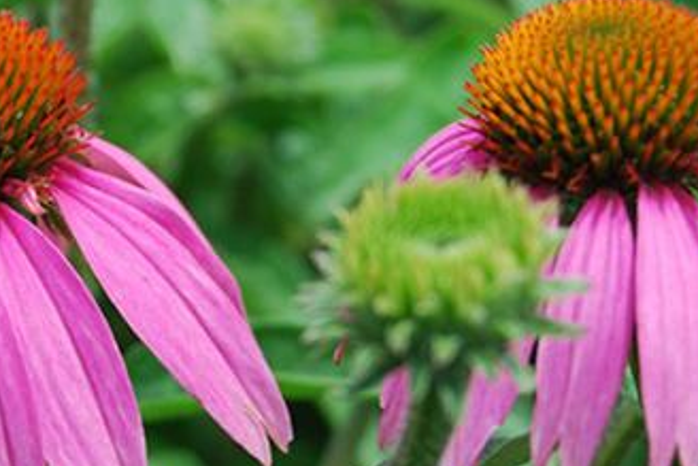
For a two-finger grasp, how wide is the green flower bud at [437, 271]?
approx. 2 cm
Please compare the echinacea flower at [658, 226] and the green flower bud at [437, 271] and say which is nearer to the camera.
the green flower bud
